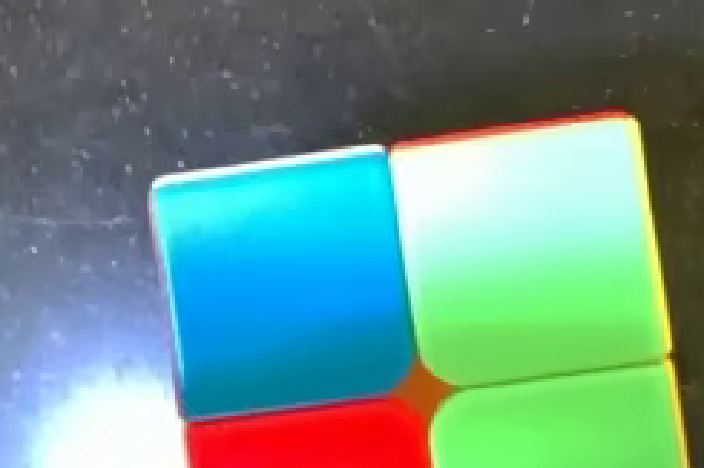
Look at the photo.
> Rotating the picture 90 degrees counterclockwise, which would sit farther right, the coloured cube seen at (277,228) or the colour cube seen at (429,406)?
the colour cube
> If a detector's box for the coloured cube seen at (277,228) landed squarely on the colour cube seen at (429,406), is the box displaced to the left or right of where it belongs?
right
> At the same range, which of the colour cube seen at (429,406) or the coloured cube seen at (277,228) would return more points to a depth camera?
the colour cube
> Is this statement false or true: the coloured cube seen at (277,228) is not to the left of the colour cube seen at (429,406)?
false
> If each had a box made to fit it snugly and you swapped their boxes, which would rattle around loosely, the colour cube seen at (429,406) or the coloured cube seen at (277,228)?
the coloured cube
